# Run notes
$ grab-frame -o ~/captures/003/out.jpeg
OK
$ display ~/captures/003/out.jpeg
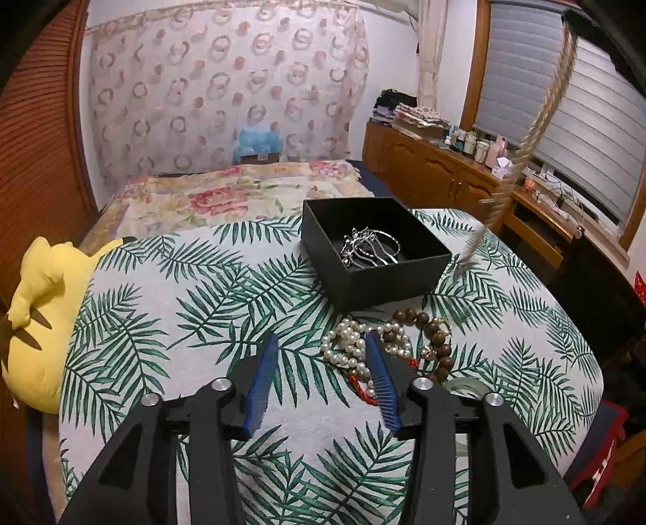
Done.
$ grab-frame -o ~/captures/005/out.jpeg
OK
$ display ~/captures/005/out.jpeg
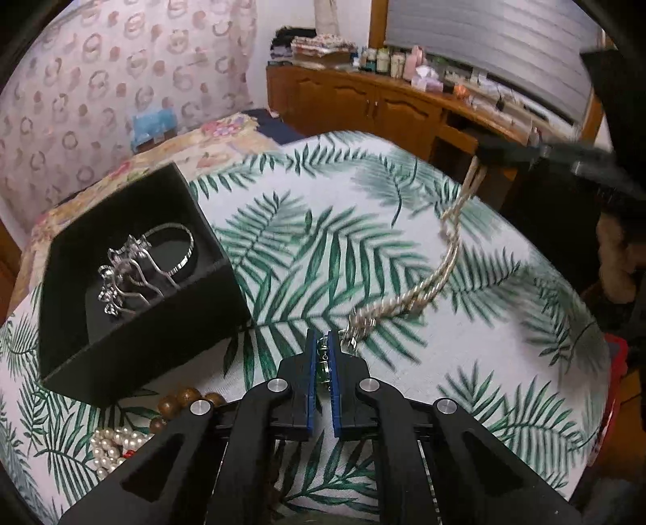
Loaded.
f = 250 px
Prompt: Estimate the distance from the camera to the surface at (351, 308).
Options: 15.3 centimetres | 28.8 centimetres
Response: 15.3 centimetres

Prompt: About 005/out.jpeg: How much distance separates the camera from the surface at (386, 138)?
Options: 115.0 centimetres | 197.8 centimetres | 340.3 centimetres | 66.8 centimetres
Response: 115.0 centimetres

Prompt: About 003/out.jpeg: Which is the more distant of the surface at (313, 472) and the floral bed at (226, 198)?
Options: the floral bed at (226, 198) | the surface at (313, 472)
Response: the floral bed at (226, 198)

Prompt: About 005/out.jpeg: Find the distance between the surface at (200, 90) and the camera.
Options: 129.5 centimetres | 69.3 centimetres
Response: 129.5 centimetres

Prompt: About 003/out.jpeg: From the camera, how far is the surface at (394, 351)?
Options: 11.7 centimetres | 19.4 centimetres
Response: 19.4 centimetres

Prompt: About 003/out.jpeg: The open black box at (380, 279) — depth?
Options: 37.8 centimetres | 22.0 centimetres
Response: 22.0 centimetres

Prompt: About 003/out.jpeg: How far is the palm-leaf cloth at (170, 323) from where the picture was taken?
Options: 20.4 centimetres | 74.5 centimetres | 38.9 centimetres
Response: 20.4 centimetres

